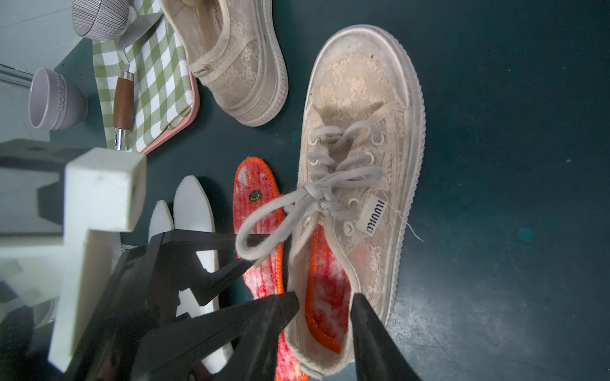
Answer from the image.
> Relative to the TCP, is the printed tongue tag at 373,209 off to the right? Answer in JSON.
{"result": true}
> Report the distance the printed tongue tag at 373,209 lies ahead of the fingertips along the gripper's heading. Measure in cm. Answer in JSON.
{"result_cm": 6.4}
